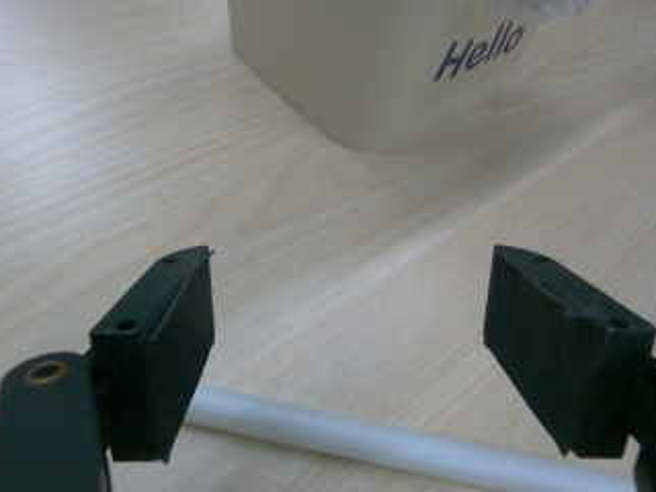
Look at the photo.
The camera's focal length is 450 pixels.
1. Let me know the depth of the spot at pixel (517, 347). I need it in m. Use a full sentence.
The spot at pixel (517, 347) appears at a camera distance of 0.089 m.
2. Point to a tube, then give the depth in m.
(396, 441), 0.143 m
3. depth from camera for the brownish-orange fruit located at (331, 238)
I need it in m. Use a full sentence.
No brownish-orange fruit in view, so I can't say.
